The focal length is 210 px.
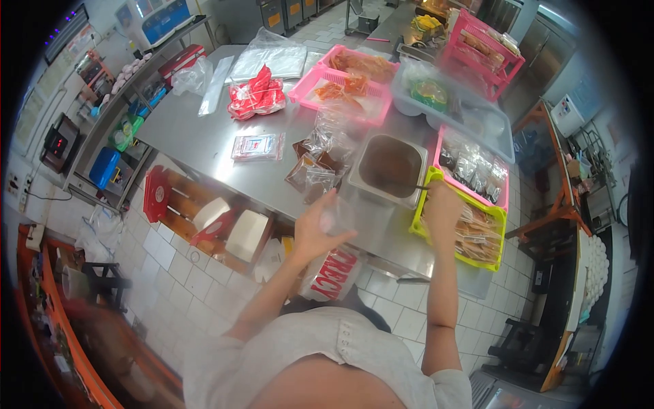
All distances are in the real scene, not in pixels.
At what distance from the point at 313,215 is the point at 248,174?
438 mm

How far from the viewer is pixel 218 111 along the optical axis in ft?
2.05

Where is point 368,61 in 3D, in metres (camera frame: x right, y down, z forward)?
(0.170, -0.571, 0.639)

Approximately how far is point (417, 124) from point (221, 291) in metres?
1.39

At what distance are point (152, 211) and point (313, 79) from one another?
35.04 inches

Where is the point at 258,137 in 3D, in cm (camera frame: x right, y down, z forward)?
(-19.0, -21.3, 56.3)

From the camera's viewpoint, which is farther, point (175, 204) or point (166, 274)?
point (166, 274)

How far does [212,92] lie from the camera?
63.1 cm

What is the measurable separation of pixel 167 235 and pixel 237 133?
1.15 m

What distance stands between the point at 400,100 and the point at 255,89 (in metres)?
0.46

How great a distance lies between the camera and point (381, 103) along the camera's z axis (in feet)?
1.98

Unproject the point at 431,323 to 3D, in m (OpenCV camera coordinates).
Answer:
(0.209, 0.219, 0.326)

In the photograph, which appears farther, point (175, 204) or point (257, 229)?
point (175, 204)

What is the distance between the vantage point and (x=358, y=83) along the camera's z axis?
0.58m

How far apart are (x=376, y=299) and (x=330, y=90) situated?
113.7 cm

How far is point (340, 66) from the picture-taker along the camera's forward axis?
64.3 cm

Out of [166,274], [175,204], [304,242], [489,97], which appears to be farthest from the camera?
[166,274]

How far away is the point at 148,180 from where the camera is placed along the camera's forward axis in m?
0.70

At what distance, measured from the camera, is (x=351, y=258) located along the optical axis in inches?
27.70

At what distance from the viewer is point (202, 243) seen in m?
0.83

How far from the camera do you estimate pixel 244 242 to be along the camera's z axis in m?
0.76

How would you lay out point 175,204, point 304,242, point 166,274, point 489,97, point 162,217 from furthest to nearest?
1. point 166,274
2. point 175,204
3. point 162,217
4. point 489,97
5. point 304,242
